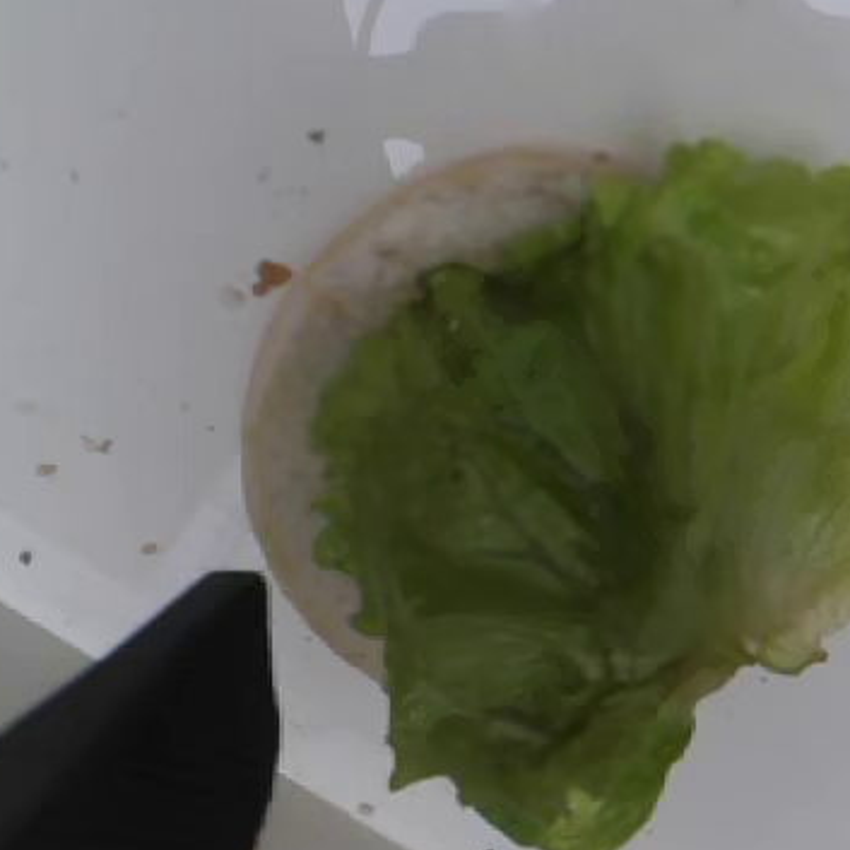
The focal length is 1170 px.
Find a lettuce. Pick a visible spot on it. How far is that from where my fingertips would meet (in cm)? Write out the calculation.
Where the fingertips would meet: at (585, 667), depth ≈ 11.9 cm
Lettuce: at (636, 456), depth ≈ 14.1 cm
Forward = object depth - fingertip depth = 14.1 - 11.9 = 2.2 cm
Right of the fingertips ≈ 0.6 cm
Down from the fingertips ≈ -1.9 cm
Total distance = √(forward² + right² + down²) = √(2.2² + 0.6² + (-1.9)²) = 3.0 cm
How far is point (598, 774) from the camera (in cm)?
14.7
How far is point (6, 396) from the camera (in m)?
0.184
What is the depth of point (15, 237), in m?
0.172
